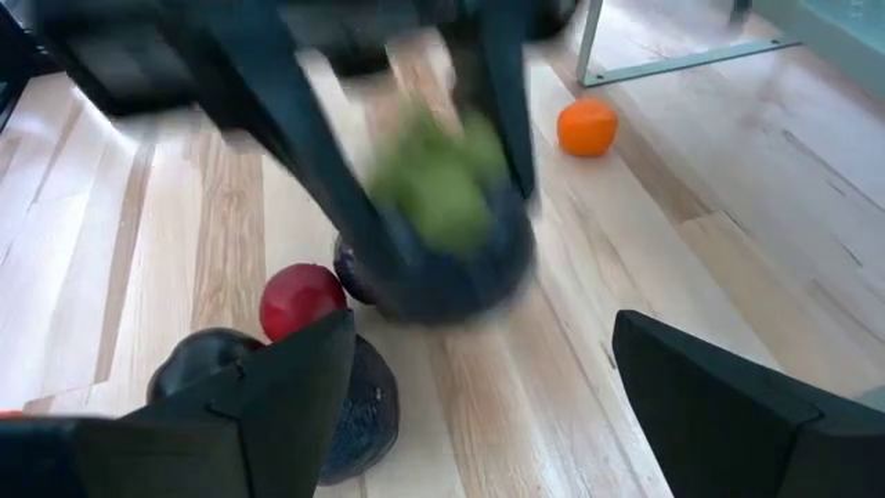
The distance separating the fruit located at (x=302, y=296) from the fingertips is 5in.
